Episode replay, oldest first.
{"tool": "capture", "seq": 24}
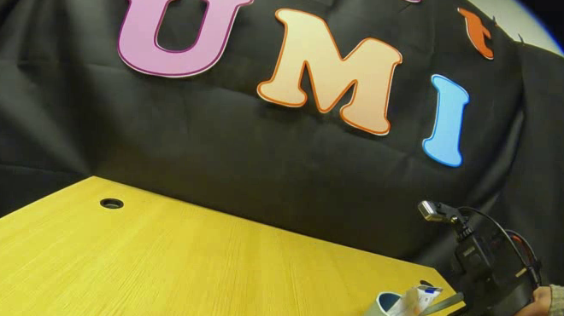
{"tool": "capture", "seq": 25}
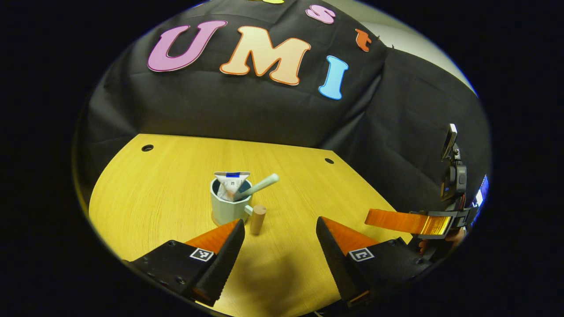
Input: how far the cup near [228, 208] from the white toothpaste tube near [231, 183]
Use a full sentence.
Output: distance from the cup near [228, 208] to the white toothpaste tube near [231, 183] is roughly 6.3 cm
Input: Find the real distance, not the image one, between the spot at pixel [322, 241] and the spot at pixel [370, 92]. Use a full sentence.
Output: From the spot at pixel [322, 241] to the spot at pixel [370, 92] it is 99.4 cm.
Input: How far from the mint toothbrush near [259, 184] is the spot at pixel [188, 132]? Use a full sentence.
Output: Measured in 3D, the distance from the spot at pixel [188, 132] to the mint toothbrush near [259, 184] is 48.5 cm.
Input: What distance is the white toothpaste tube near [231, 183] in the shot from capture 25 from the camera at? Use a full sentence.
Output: The distance between the lens and the white toothpaste tube near [231, 183] in the shot from capture 25 is 18.3 cm.
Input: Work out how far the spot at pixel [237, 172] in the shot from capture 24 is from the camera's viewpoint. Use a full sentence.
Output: The camera is separated from the spot at pixel [237, 172] in the shot from capture 24 by 62.9 cm.
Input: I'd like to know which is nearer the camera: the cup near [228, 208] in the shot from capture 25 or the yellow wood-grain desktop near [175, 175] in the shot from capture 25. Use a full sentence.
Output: Between the cup near [228, 208] in the shot from capture 25 and the yellow wood-grain desktop near [175, 175] in the shot from capture 25, the one closer to the camera is the cup.
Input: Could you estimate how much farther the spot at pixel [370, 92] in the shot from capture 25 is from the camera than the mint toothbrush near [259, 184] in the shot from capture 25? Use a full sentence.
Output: With the mint toothbrush near [259, 184] in the shot from capture 25 set to zero depth, the spot at pixel [370, 92] in the shot from capture 25 sits at 46.3 cm.
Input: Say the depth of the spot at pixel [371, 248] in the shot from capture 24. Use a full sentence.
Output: By my estimate, the spot at pixel [371, 248] in the shot from capture 24 is 71.6 cm from the camera.
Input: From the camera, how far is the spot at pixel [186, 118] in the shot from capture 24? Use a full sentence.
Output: The distance between the lens and the spot at pixel [186, 118] in the shot from capture 24 is 58.6 cm.
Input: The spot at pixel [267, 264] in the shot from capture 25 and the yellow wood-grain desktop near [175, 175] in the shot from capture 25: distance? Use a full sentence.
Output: The distance of the spot at pixel [267, 264] in the shot from capture 25 from the yellow wood-grain desktop near [175, 175] in the shot from capture 25 is about 34.2 cm.
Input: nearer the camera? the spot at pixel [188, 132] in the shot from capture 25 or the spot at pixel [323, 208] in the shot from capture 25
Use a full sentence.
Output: Between the spot at pixel [188, 132] in the shot from capture 25 and the spot at pixel [323, 208] in the shot from capture 25, the lens is nearest to the spot at pixel [323, 208] in the shot from capture 25.
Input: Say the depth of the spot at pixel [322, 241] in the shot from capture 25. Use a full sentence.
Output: The camera sees the spot at pixel [322, 241] in the shot from capture 25 at a depth of 11.3 cm.
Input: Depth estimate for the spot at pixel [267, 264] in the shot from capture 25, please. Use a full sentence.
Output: In camera coordinates, the spot at pixel [267, 264] in the shot from capture 25 has a depth of 19.6 cm.
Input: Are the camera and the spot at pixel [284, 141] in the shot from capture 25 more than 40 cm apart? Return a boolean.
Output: true
